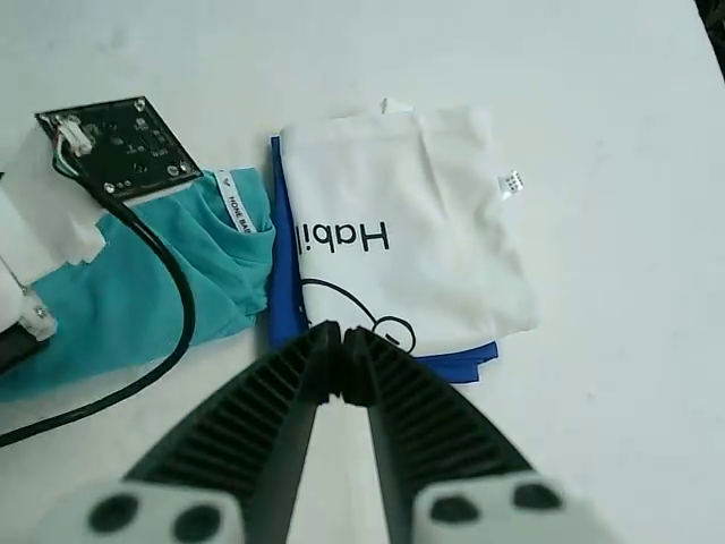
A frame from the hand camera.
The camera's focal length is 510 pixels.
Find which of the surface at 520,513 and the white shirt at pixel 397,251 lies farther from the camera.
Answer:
The white shirt at pixel 397,251
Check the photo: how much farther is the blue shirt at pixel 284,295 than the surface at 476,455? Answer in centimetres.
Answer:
Approximately 22.2 centimeters
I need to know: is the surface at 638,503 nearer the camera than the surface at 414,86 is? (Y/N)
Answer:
Y
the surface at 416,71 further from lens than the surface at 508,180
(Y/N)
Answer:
Y
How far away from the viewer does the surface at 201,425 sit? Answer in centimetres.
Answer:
Approximately 9.5 centimeters
